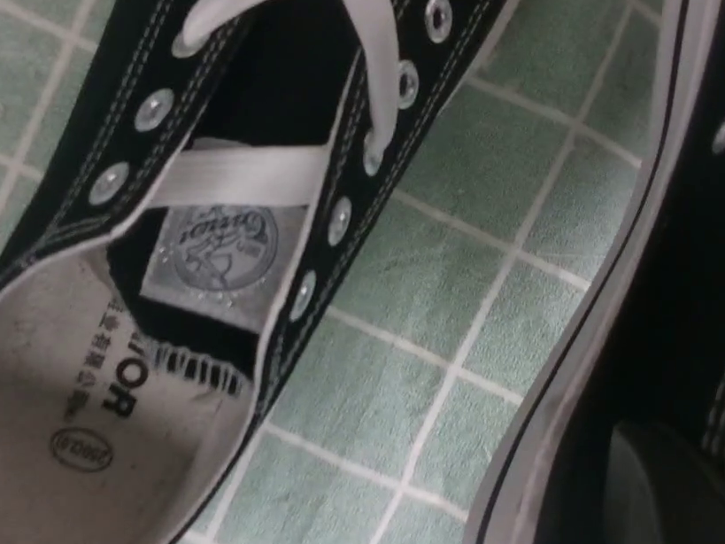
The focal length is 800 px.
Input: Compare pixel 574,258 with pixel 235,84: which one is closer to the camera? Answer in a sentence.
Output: It looks like pixel 235,84 is nearer.
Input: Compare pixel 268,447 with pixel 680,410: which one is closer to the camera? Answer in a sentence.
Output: It looks like pixel 680,410 is nearer.
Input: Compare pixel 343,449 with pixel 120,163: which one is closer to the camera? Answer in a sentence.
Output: It looks like pixel 120,163 is nearer.
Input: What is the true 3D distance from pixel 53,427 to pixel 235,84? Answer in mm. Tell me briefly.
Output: Roughly 115 millimetres in a straight line.
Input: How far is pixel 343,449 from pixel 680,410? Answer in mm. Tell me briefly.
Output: Somewhere around 150 millimetres.
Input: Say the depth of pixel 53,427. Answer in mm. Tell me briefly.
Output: Maybe 221 millimetres.
